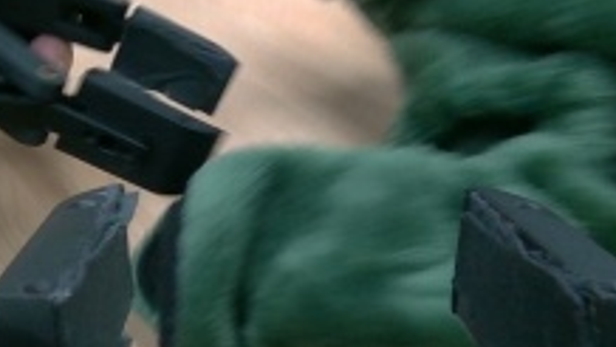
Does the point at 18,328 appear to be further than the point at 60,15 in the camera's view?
No

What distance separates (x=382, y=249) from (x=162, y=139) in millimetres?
69

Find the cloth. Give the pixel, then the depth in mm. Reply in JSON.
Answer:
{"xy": [312, 283], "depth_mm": 145}

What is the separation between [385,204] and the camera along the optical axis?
0.15 meters

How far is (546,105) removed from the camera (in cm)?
18.7

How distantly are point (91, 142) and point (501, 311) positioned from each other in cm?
12.4

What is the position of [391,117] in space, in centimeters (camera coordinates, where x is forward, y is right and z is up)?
(24.4, 3.1, 2.2)

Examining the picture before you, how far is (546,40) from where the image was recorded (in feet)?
0.64

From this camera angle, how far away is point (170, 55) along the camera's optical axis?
0.20 metres

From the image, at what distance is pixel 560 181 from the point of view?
17.0 centimetres

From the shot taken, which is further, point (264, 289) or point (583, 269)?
point (264, 289)

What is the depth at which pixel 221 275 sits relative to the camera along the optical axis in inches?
5.87

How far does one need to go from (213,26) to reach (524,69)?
0.508 feet

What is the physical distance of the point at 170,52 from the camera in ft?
0.64

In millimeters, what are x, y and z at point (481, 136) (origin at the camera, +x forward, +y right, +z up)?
(201, 54, 11)

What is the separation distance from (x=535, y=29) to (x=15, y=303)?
6.83 inches

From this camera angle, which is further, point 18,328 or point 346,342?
point 346,342

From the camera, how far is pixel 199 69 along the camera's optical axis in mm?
197
